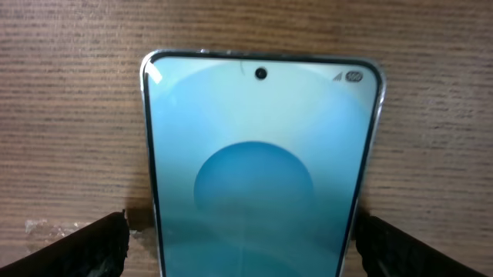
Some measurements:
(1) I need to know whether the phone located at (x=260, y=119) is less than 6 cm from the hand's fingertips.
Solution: yes
